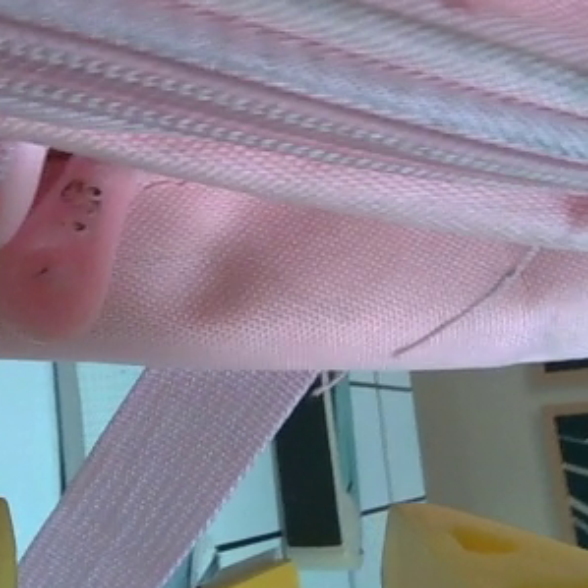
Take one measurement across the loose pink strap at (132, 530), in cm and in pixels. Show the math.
Real size: about 2.5 cm
Opposite edges: (69, 485), (177, 563)
Size in pixels = sqrt((177 - 69)^2 + (563 - 485)^2) = 133 px
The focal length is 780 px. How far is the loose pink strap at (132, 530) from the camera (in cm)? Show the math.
Depth = focal length * real size / size in pixels = 780 * 2.5 / 133 = 14.7 cm
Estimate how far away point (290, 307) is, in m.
0.097
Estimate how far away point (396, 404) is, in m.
0.708
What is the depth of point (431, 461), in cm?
80.1
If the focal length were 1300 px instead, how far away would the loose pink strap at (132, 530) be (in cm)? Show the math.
Depth = focal length * real size / size in pixels = 1300 * 2.5 / 133 = 24.4 cm
